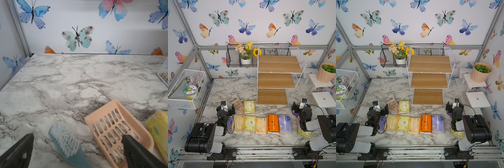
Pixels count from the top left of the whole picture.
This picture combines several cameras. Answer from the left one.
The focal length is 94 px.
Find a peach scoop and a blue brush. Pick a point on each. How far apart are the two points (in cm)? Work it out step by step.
Peach scoop: pixel (112, 125), depth ≈ 19.2 cm
Blue brush: pixel (65, 138), depth ≈ 17.4 cm
Gap across the image ≈ 9.6 cm
Depth gap = 19.2 - 17.4 = 1.8 cm
Straight-line distance = √(gap across the image² + depth gap²) = √(9.6² + 1.8²) = 9.8 cm
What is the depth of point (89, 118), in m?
0.178
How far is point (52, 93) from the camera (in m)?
0.269
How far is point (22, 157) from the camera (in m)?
0.080
